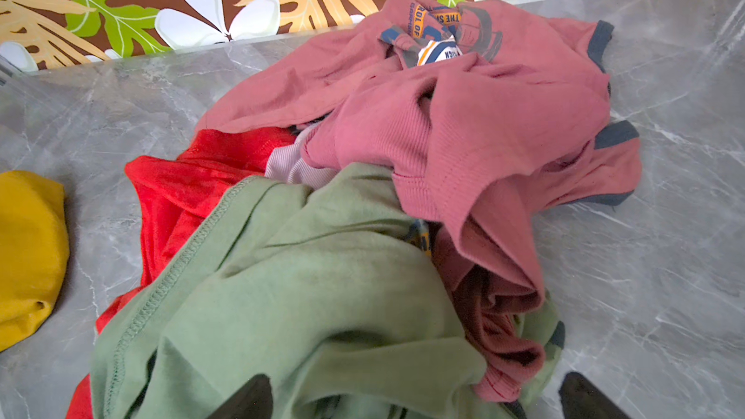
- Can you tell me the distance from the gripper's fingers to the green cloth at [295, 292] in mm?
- 60 millimeters
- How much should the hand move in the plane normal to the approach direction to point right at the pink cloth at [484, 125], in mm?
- right 32 millimeters and up 58 millimeters
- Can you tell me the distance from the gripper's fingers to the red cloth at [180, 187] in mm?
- 224 millimeters
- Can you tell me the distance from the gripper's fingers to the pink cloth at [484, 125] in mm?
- 100 millimeters
